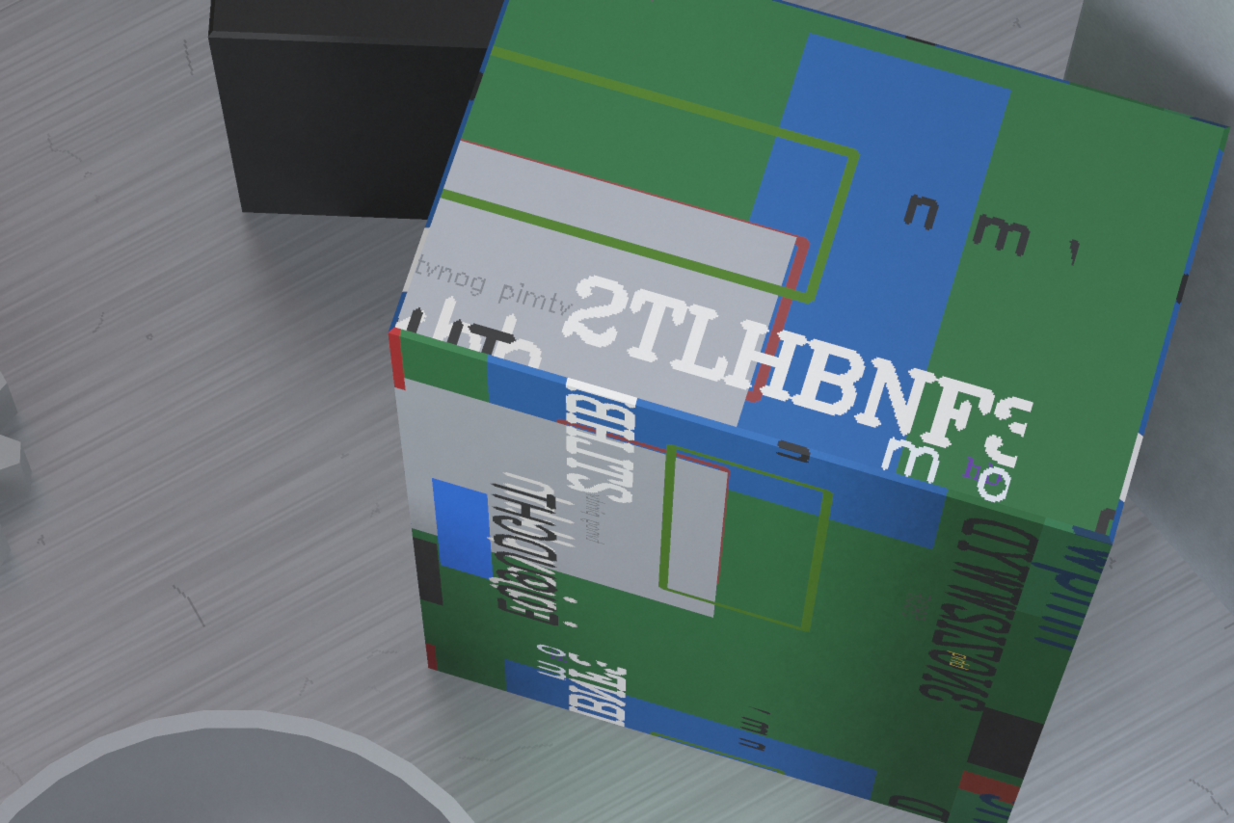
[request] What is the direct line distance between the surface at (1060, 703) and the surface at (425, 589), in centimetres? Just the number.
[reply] 11.7
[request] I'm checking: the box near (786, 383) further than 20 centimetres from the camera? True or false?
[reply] true
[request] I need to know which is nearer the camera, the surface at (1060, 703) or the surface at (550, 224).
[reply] surface at (550, 224)
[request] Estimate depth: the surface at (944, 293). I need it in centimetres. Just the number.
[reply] 58.1
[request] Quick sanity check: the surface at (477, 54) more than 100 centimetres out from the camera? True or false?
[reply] false
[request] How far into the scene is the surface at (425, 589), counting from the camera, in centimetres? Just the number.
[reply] 68.8
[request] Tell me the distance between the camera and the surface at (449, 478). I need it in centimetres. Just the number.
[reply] 63.0
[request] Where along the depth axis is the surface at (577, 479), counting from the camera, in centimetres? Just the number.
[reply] 61.3
